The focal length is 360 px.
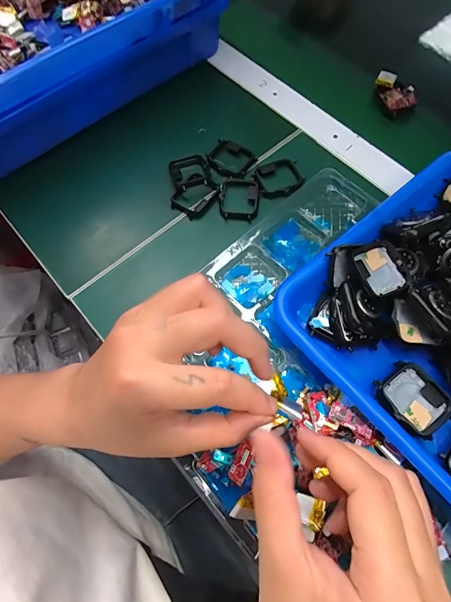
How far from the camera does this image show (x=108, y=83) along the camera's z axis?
357mm

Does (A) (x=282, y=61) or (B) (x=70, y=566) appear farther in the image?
(A) (x=282, y=61)

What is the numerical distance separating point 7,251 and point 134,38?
4.599 feet

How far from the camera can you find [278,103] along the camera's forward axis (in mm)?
404

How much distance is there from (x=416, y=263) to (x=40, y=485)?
1.112 ft

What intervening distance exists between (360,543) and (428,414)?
139 millimetres

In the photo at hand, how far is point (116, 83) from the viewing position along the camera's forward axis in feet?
1.192

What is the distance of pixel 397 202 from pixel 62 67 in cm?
30.6

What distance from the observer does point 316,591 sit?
0.143 metres

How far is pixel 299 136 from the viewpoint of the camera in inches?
14.83

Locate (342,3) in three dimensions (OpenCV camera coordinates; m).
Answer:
(0.397, -1.006, 1.203)

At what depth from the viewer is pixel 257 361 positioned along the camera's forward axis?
0.177 meters

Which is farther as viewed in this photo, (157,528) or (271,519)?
(157,528)

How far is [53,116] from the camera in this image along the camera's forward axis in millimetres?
342

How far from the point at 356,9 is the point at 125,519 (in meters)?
1.576

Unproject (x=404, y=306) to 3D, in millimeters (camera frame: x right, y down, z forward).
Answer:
(135, 4, 269)

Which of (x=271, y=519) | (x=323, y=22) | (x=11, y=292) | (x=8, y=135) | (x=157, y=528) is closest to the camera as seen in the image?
(x=271, y=519)

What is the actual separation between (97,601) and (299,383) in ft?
0.653

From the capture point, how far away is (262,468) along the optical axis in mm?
155

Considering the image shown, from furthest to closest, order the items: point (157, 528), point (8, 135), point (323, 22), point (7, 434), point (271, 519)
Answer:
1. point (323, 22)
2. point (157, 528)
3. point (8, 135)
4. point (7, 434)
5. point (271, 519)

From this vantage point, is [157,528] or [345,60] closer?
[157,528]

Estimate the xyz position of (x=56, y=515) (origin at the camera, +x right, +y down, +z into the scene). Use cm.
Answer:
(-12.5, 15.9, 26.4)

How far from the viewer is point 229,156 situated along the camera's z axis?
1.216 feet
